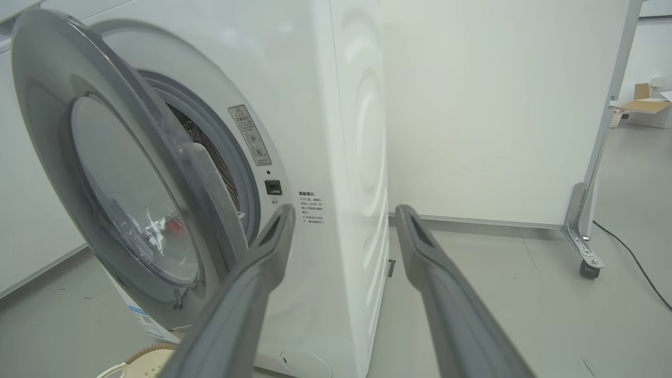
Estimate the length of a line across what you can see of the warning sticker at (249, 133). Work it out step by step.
Physical size ~ 7.7 cm
Opposite edges: (236, 106), (266, 165)
Size in the image = sqrt((266 - 236)**2 + (165 - 106)**2) = 66 px
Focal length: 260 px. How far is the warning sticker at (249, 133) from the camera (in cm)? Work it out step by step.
Depth = focal length * physical size / size in the image = 260 * 7.7 / 66 = 30.3 cm
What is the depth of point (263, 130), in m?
0.296
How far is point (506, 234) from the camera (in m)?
0.922
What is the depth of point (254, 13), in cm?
23.3
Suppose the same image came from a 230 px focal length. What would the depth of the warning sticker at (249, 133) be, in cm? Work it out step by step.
Depth = focal length * physical size / size in the image = 230 * 7.7 / 66 = 26.8 cm
